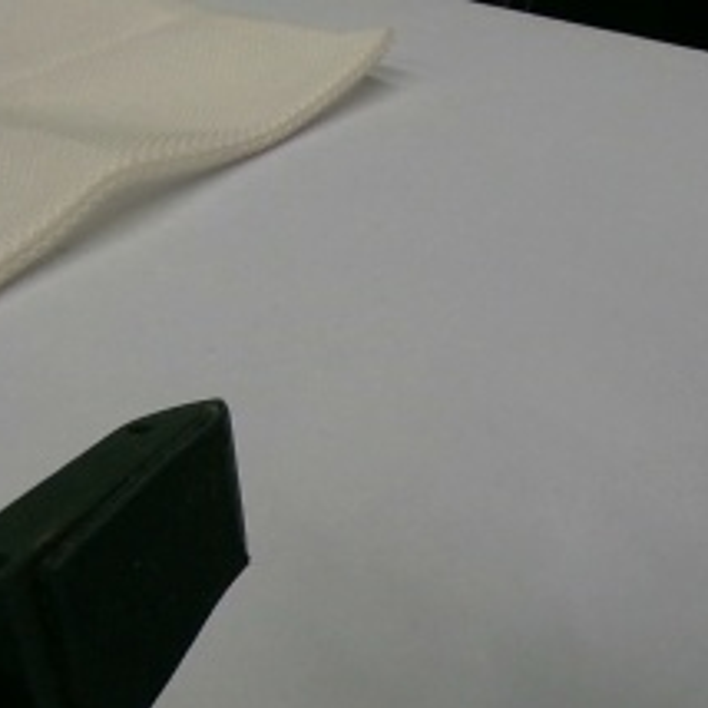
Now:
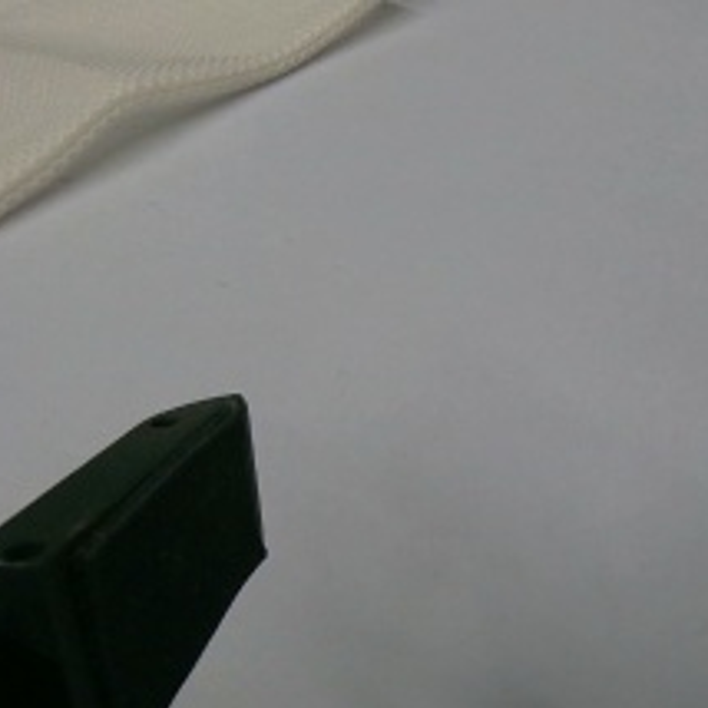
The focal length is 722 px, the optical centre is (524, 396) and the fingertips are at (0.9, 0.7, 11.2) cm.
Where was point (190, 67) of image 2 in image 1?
[182, 142]
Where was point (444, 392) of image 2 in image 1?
[422, 451]
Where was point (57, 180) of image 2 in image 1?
[54, 250]
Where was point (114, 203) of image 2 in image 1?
[109, 272]
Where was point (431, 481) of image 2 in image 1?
[409, 536]
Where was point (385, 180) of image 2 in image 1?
[370, 247]
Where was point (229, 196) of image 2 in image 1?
[220, 265]
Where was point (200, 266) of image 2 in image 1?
[191, 333]
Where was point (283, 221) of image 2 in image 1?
[271, 288]
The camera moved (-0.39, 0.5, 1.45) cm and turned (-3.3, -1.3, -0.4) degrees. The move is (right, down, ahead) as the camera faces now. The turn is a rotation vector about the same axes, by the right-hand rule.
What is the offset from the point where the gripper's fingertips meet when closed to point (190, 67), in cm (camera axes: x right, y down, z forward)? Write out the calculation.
Match in image 1: (182, 142)
Lens distortion: small
Without the rotation = (182, 142) rotated by (3.3, 1.3, 0.4) degrees = (196, 95)
Disparity in y = 95 - 67 = 28 px
Pixels from centre = 95 - 396 = -301 px
Depth = (focal length * move down - pixels from centre * move ahead) / disparity = (722 * 0.5 - (-301) * 1.45) / 28 = (361 - (-436.45)) / 28 = 797.45 / 28 = 28.5 cm
Right of the camera ~ -13.3 cm
Down from the camera ~ -13.1 cm
Offset = (right, down, depth) - fingertips = (-13.3, -13.1, 28.5) - (0.9, 0.7, 11.2) = (-14.2, -13.8, 17.3) cm
Would closing now pinch that exact spot? no
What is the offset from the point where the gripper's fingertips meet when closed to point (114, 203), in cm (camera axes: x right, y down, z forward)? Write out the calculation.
Match in image 1: (109, 272)
Lens distortion: small
Without the rotation = (109, 272) rotated by (3.3, 1.3, 0.4) degrees = (127, 228)
Disparity in y = 228 - 203 = 25 px
Pixels from centre = 228 - 396 = -168 px
Depth = (focal length * move down - pixels from centre * move ahead) / disparity = (722 * 0.5 - (-168) * 1.45) / 25 = (361 - (-243.6)) / 25 = 604.6 / 25 = 24.2 cm
Right of the camera ~ -13.9 cm
Down from the camera ~ -6.5 cm
Offset = (right, down, depth) - fingertips = (-13.9, -6.5, 24.2) - (0.9, 0.7, 11.2) = (-14.8, -7.2, 13.0) cm
Would closing now pinch that exact spot? no
